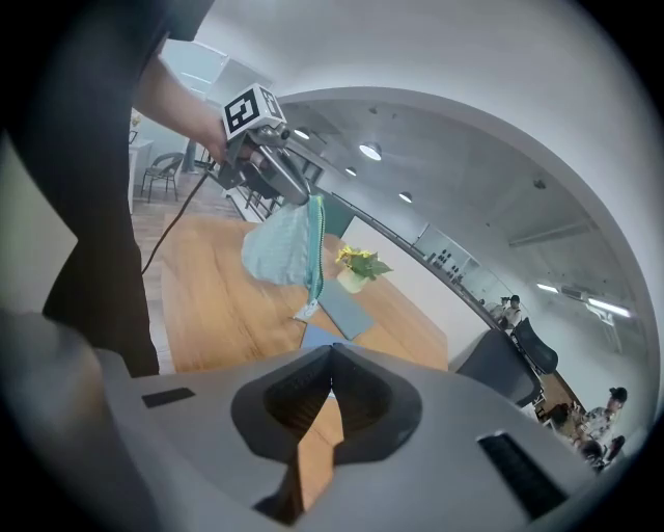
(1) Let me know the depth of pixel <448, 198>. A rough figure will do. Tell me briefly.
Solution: About 154in from the camera.
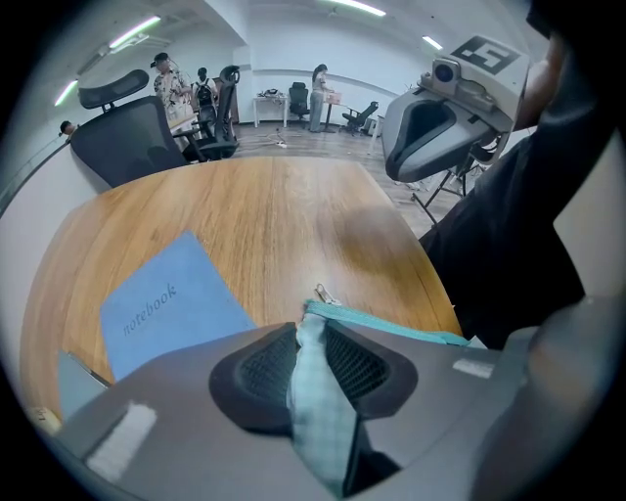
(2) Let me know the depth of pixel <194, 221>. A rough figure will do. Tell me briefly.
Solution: About 6in from the camera.
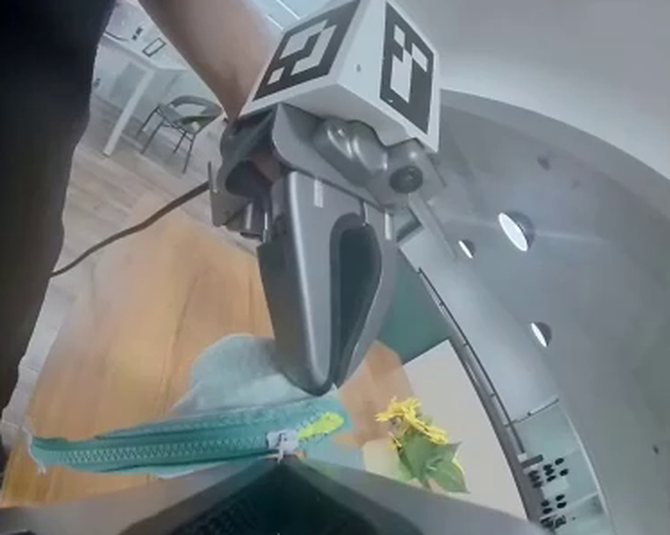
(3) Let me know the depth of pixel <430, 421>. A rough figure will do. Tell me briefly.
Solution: About 18in from the camera.
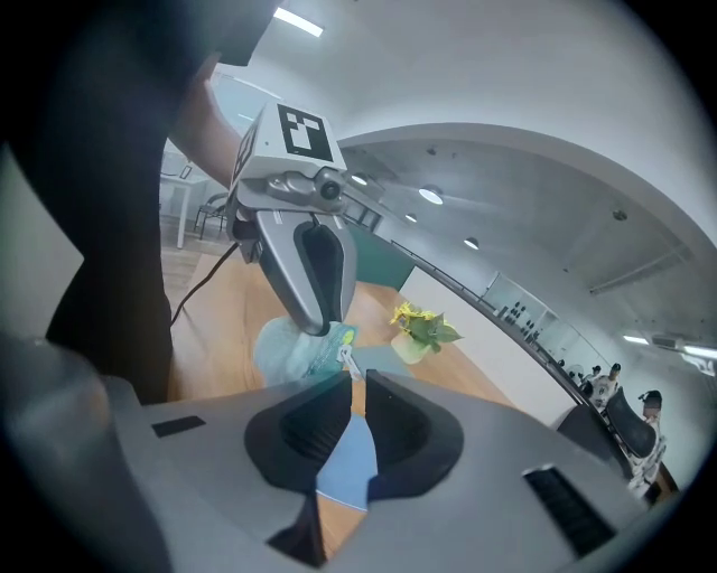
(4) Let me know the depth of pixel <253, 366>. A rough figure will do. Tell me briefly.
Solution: About 10in from the camera.
